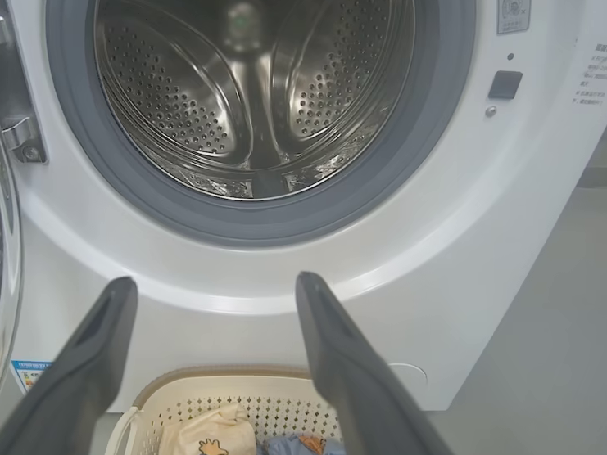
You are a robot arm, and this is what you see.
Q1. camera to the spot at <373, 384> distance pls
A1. About 76 millimeters from the camera.

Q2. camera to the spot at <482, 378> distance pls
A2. About 678 millimeters from the camera.

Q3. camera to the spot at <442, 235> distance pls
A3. About 414 millimeters from the camera.

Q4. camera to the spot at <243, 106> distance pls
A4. About 574 millimeters from the camera.

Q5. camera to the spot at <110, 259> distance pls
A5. About 376 millimeters from the camera.

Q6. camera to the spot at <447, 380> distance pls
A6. About 548 millimeters from the camera.

